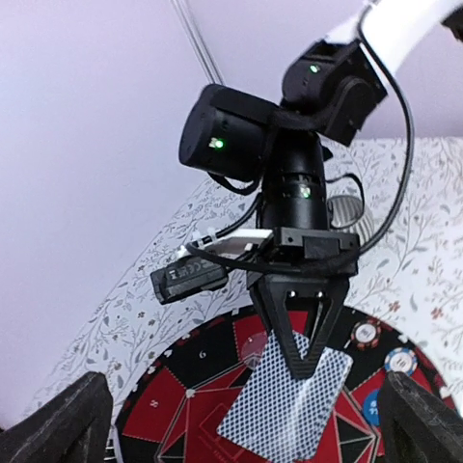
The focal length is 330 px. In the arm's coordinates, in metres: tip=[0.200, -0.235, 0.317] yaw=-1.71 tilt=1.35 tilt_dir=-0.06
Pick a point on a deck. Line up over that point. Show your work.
Deck: at (294, 405)
Where the gripper would land: below the picture
Gap right in the picture ≈ -0.011 m
Gap up in the picture ≈ 0.044 m
Picture right, in the arm's axes = (cos(yaw), sin(yaw)) = (cos(-1.71), sin(-1.71)) = (-0.139, -0.990)
Picture up, in the arm's axes = (-sin(yaw), cos(yaw)) = (0.990, -0.139)
Move = gap right × picture right + gap up × picture up = -0.011 × (-0.139, -0.990) + 0.044 × (0.990, -0.139) = (0.045, 0.005) m
New position = tip + move = (0.200, -0.235) + (0.045, 0.005) = (0.245, -0.230) m
Length of the move = √(0.045² + 0.005²) = 0.045 m
Lined up before moving (within 0.02 m)? 0.045 ≥ 0.02, so no
